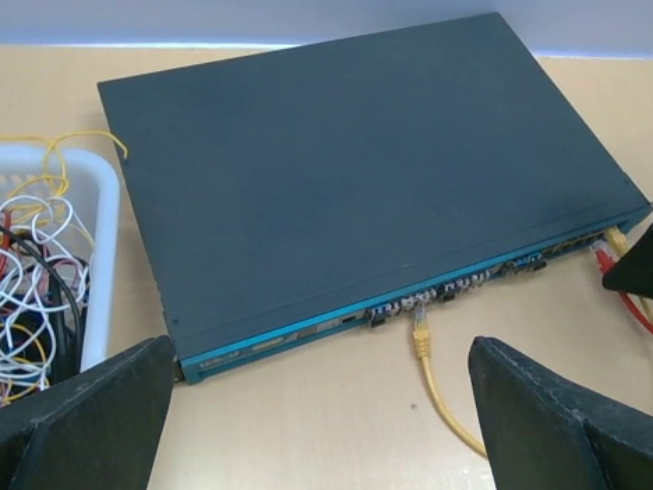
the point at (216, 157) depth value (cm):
47.4
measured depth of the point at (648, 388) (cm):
44.4
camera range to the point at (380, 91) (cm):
53.5
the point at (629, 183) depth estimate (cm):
51.0
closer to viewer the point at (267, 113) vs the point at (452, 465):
point at (452, 465)
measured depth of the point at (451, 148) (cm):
50.7
